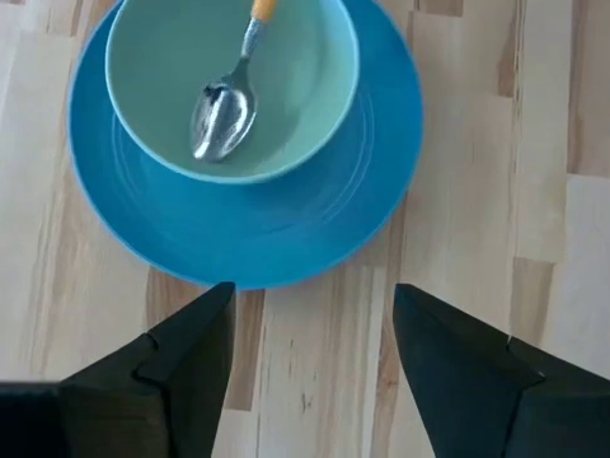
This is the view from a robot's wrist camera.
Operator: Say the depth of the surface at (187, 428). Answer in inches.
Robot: 2.6 inches.
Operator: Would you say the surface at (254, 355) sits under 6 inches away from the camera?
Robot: No.
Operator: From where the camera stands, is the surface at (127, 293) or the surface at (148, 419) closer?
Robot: The surface at (148, 419).
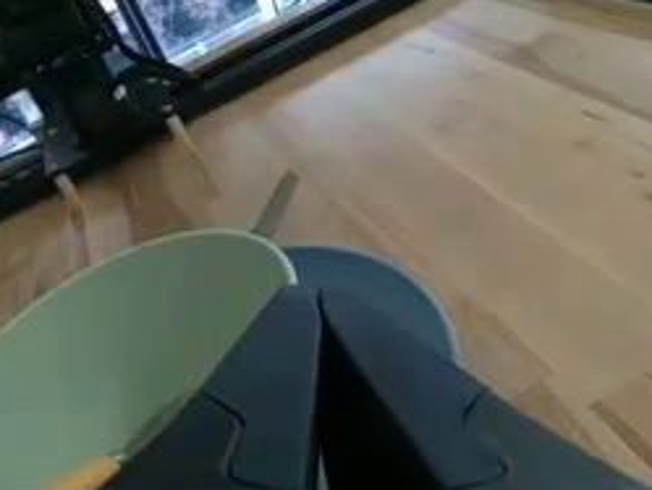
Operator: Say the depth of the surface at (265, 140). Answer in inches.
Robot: 25.3 inches.
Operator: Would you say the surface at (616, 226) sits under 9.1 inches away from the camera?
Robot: No.
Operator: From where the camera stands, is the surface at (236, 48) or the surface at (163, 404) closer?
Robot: The surface at (163, 404).
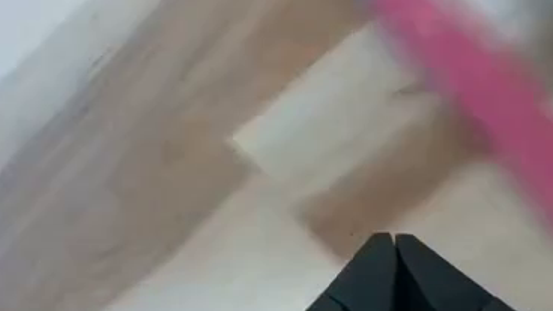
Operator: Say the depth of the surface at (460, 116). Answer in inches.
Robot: 4.2 inches.
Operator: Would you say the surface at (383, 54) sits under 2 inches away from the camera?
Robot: No.
